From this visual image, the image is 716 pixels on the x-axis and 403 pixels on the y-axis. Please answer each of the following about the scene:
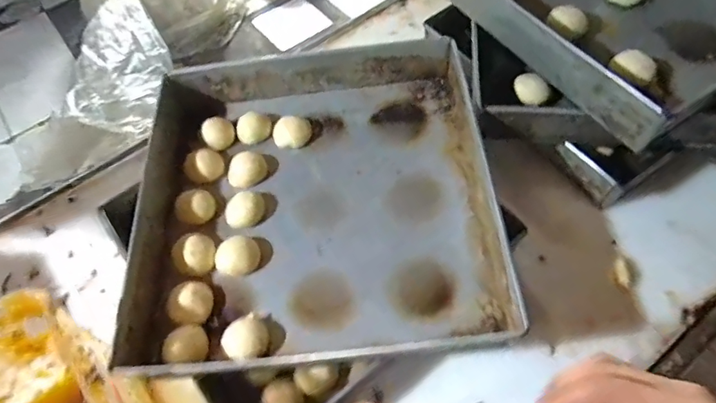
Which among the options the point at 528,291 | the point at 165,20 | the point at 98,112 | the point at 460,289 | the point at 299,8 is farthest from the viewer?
the point at 299,8

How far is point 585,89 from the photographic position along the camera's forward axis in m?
0.53

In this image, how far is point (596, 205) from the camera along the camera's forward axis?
0.65 meters

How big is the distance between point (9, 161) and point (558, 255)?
213.3 centimetres

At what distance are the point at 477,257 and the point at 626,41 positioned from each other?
37.3cm

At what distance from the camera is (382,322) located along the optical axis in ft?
1.73

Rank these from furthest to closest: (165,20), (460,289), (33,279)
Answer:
(165,20), (33,279), (460,289)

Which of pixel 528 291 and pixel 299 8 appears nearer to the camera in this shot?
pixel 528 291

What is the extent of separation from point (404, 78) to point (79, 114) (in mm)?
1606

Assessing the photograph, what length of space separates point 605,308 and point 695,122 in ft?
0.86

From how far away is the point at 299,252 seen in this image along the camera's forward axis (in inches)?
22.85

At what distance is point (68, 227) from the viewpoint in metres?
0.71

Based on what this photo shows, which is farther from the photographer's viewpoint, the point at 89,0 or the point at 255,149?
the point at 89,0

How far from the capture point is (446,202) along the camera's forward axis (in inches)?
23.20

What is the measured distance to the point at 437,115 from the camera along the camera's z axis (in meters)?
0.67

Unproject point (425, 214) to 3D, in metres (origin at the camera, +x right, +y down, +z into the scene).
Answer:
(0.084, 0.016, 0.583)

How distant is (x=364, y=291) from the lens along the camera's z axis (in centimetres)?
54.5

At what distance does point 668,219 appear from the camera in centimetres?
65.5

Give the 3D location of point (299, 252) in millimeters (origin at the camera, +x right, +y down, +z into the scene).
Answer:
(-73, 64, 579)

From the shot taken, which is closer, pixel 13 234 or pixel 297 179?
pixel 297 179

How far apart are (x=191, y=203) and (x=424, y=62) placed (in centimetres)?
36.9

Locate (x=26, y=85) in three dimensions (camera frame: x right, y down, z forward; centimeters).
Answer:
(-162.7, -57.1, 229.1)

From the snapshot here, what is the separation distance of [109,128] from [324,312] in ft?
5.45
